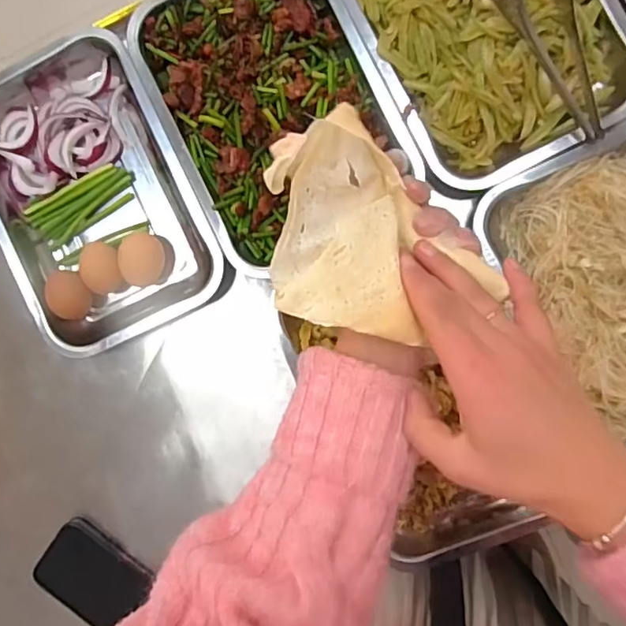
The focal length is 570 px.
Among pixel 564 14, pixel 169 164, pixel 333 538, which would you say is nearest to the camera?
pixel 333 538

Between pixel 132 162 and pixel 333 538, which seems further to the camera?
pixel 132 162

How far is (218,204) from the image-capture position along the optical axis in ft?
1.833

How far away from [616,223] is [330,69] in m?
0.300

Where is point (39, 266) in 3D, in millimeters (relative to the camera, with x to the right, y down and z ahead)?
(-287, -48, 577)

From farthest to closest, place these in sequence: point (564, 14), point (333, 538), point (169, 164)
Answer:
1. point (169, 164)
2. point (564, 14)
3. point (333, 538)

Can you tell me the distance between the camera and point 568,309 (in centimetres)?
54.4

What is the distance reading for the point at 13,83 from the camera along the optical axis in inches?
23.00

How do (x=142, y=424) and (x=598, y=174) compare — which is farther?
(x=142, y=424)

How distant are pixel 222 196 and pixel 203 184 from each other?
22 millimetres

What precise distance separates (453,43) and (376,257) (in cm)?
28.5

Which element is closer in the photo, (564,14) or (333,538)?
(333,538)

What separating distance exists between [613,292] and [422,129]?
9.10 inches

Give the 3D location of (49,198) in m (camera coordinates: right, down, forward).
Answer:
(-0.280, -0.122, 0.583)

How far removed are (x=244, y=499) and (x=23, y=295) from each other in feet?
1.115

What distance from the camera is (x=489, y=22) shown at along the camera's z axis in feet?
1.648

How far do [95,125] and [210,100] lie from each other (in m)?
0.135

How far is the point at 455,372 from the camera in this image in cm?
31.4

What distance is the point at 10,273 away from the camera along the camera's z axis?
58.2cm

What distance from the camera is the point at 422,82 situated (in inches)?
20.87

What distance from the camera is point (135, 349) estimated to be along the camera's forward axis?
601mm

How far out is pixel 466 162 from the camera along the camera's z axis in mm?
550

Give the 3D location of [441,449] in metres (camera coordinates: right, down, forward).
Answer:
(0.071, 0.075, 0.327)
